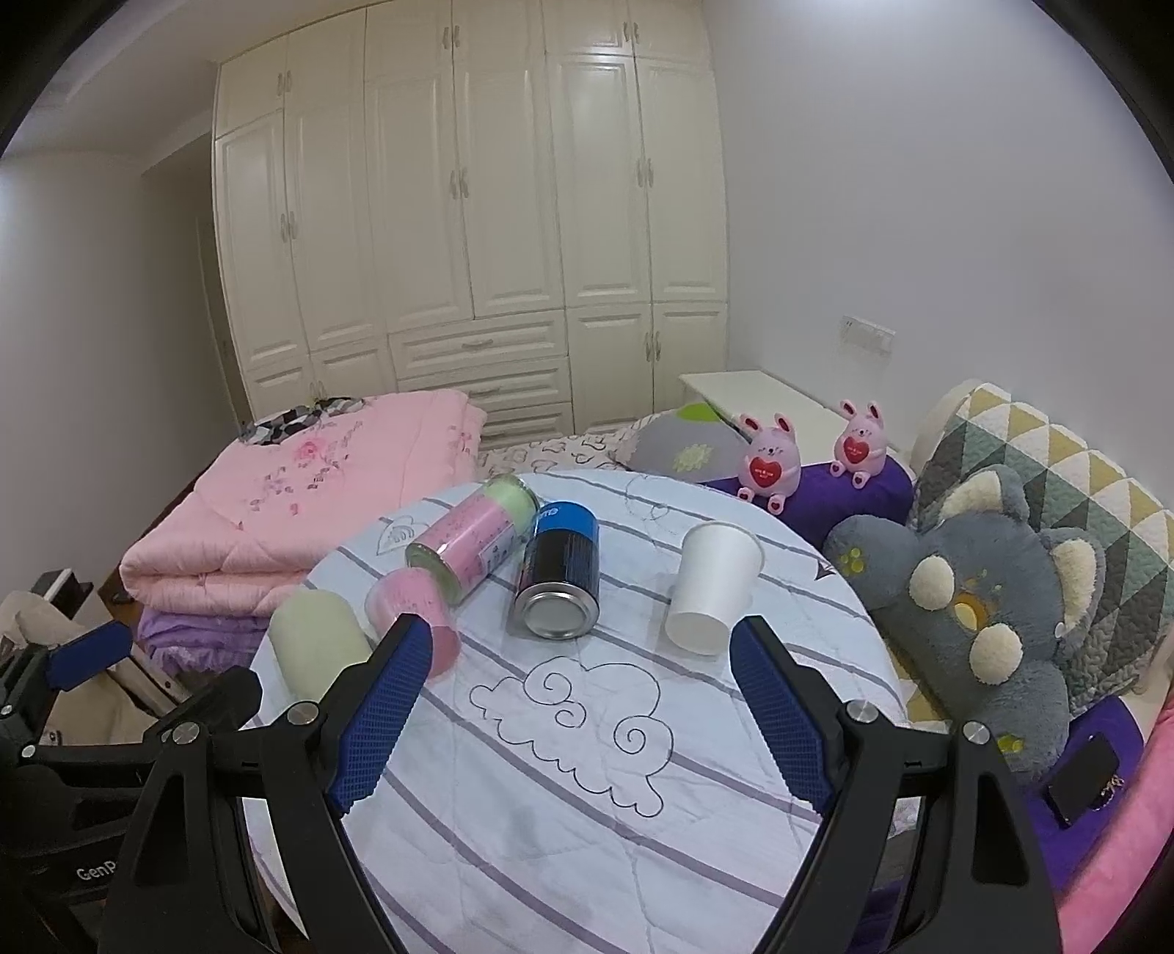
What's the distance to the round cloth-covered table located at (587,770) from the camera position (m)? Its depth is about 0.249 metres.
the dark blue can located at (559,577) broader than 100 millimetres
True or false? false
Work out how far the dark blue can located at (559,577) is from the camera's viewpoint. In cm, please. 32.9 centimetres or so.
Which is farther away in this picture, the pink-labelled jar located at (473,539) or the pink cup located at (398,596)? That's the pink-labelled jar.
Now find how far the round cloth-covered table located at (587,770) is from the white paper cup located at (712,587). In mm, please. Best guess: 153 millimetres.
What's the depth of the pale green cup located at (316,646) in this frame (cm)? 26.5 centimetres, roughly.
